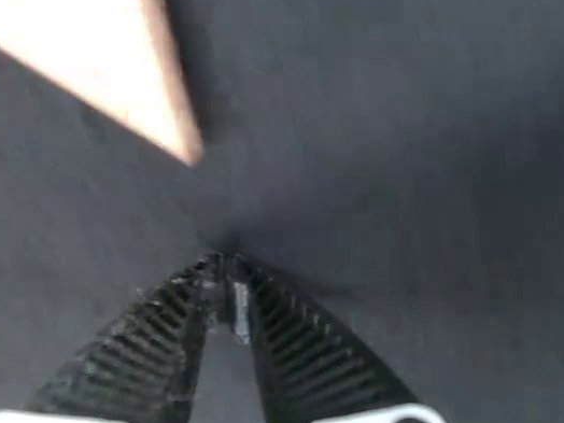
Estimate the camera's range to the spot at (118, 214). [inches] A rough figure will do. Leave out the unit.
4

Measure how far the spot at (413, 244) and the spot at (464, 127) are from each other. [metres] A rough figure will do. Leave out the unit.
0.03

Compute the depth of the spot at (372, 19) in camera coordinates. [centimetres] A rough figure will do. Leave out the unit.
8

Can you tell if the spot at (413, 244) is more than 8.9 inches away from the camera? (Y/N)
N

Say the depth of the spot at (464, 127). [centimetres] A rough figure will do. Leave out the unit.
9

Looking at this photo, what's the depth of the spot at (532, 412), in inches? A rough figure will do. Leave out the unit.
6

